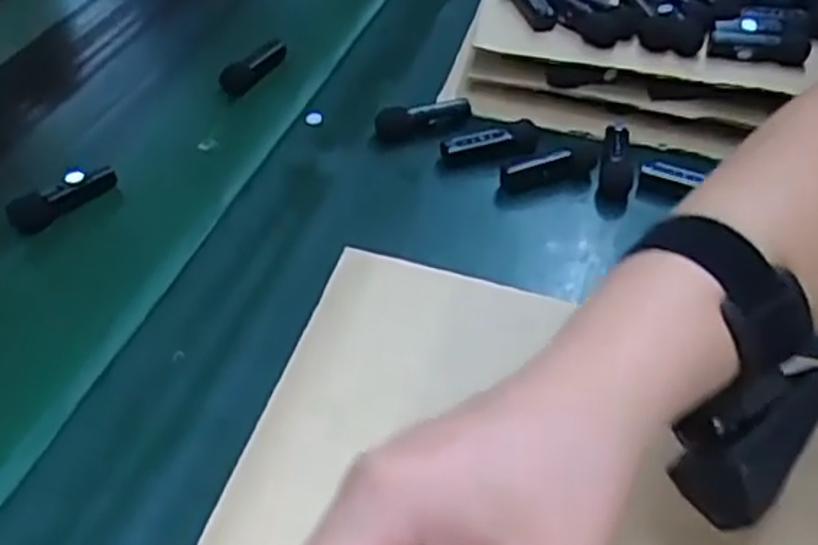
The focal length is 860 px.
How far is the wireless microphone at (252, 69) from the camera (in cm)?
62.2
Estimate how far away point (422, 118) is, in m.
0.55
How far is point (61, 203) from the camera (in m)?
0.50
